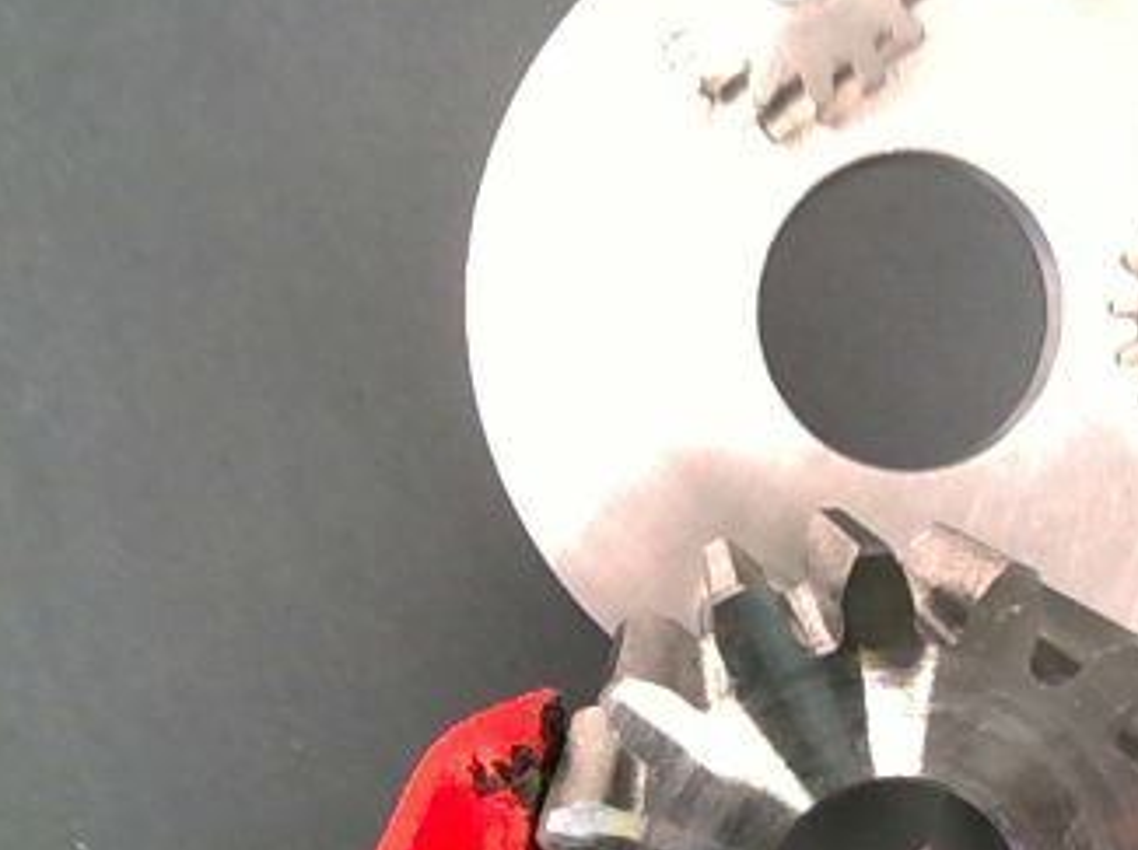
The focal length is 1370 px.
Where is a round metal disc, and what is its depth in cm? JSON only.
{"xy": [1066, 78], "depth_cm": 22.6}
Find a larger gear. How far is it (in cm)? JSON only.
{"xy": [887, 809], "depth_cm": 8.3}
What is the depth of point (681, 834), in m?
0.078
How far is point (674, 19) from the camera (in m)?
0.190
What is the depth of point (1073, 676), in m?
0.082
